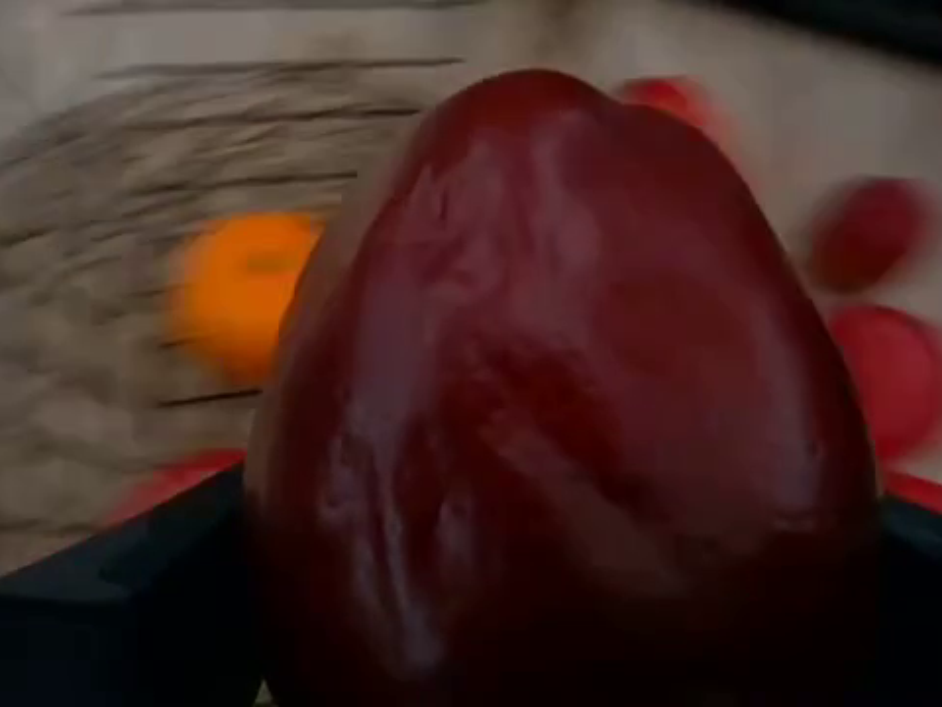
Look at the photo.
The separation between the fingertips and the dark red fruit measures 50 mm.
